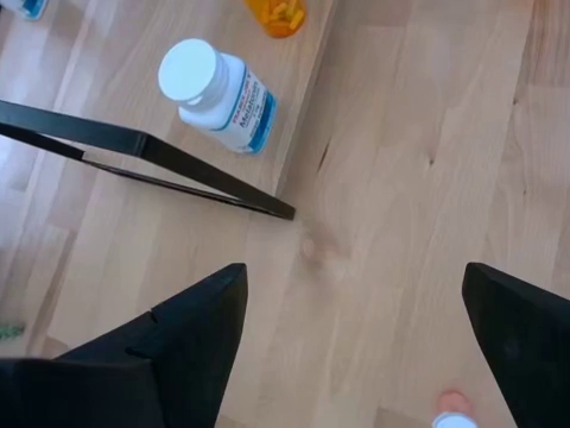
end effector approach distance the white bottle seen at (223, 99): 0.15m
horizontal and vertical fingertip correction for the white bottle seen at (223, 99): 0.07m left, 0.04m up
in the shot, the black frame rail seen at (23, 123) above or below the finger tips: Above
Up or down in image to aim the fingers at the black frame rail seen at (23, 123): Up
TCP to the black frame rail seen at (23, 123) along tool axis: 0.09m
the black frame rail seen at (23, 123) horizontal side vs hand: Left
